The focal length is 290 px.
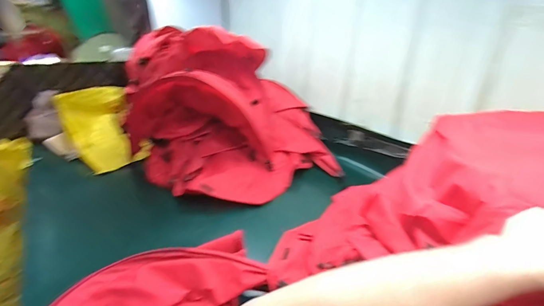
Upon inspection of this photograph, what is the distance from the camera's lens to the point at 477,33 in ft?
2.480

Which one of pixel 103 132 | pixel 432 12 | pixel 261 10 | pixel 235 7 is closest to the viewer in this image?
pixel 432 12

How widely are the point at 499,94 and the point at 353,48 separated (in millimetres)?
503

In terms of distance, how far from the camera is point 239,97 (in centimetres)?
105.4

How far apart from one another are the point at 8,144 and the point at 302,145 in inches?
43.13

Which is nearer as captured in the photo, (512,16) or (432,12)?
(512,16)

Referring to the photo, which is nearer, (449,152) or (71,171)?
(449,152)

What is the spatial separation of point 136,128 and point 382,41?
902mm

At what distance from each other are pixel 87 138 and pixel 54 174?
0.195 metres

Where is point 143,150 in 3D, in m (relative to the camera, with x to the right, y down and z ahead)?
(-0.483, -0.008, 1.085)

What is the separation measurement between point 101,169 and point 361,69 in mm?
1024

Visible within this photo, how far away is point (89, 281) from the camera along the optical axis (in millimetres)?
505

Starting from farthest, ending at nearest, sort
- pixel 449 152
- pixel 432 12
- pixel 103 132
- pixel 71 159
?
pixel 103 132
pixel 71 159
pixel 432 12
pixel 449 152

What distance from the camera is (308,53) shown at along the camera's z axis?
1284 mm

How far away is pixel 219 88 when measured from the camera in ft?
3.251

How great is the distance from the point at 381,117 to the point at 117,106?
1.218m

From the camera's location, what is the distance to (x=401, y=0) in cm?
90.1

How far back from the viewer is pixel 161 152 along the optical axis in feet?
3.367

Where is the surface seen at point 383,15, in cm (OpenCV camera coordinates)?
(37.3, -45.9, 95.9)

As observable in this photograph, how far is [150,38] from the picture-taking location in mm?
1312

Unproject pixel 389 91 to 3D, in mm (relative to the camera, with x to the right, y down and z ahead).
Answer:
(400, -209, 979)

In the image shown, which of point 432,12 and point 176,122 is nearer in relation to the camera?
point 432,12

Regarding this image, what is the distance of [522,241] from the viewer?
280mm
